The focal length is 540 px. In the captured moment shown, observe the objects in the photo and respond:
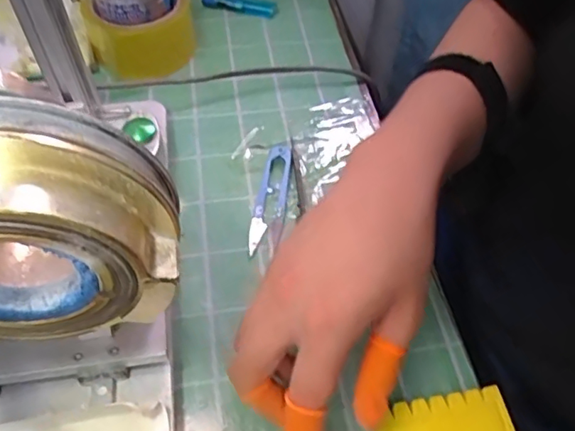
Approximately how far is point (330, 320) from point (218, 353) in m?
0.120

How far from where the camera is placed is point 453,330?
1.180 feet

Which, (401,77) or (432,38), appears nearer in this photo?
(432,38)

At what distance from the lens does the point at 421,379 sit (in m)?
0.344

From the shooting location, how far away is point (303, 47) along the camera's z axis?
21.57 inches

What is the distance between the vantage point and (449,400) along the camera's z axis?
1.056 ft

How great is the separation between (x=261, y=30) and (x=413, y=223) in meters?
0.353

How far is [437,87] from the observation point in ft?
1.142

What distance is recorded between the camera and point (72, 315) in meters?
0.241

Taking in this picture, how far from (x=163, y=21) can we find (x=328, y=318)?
34.6cm

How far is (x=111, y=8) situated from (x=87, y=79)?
3.68 inches

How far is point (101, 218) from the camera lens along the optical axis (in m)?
0.201

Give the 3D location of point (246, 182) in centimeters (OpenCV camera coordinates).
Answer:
(-3.3, -2.7, 44.1)

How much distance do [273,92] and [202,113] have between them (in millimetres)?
70

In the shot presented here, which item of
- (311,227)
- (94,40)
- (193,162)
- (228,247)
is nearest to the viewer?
(311,227)

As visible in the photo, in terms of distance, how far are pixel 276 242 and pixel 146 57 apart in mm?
235

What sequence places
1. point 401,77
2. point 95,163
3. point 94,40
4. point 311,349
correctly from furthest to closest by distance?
point 401,77, point 94,40, point 311,349, point 95,163

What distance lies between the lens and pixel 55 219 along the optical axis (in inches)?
7.41

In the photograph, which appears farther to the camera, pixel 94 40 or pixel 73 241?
pixel 94 40

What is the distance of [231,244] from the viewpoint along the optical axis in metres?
0.405

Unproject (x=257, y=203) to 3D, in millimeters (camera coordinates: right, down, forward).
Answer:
(-23, -10, 427)

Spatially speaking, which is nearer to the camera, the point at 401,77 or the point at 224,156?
the point at 224,156

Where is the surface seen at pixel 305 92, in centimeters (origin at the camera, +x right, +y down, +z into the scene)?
(1.7, -11.5, 50.7)
